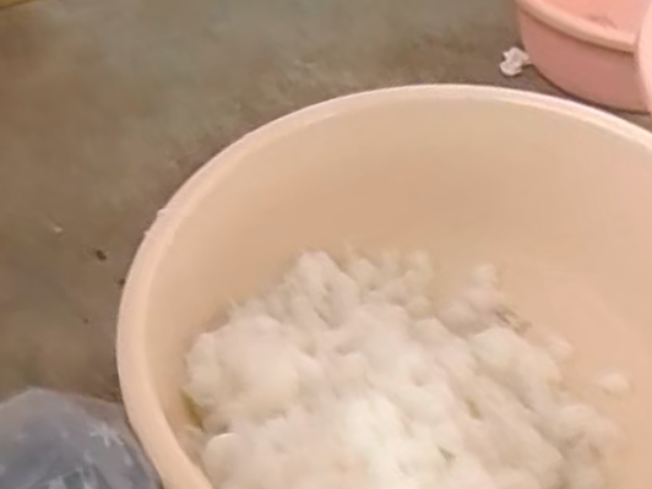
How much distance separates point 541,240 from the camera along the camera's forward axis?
780mm

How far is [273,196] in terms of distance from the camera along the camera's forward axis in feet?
2.430

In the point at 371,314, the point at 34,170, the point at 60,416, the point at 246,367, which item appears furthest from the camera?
the point at 34,170

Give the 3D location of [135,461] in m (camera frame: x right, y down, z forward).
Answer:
(-0.113, 0.129, 0.519)

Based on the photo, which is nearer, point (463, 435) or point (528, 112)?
point (463, 435)

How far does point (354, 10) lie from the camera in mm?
1646

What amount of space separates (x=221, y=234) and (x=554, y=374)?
29.1cm

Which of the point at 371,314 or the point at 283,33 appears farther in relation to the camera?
the point at 283,33

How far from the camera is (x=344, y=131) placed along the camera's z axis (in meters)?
0.743

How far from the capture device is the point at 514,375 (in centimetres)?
70.9

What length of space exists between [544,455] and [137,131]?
3.030ft

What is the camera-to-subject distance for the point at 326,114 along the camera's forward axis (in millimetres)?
743

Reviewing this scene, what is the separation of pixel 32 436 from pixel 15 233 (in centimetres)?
80.7

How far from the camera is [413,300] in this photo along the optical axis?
77.9cm

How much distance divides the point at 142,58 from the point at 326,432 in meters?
1.178

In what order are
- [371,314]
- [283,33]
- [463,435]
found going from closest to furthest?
[463,435]
[371,314]
[283,33]

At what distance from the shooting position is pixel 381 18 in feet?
5.383

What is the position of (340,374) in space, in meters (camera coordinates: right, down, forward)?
(0.010, 0.094, 0.642)

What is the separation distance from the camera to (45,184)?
4.382 ft

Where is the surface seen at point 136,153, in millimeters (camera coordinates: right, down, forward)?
(-287, -136, 1348)

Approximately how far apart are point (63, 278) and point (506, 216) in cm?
71.0

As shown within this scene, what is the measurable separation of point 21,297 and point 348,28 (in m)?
0.792
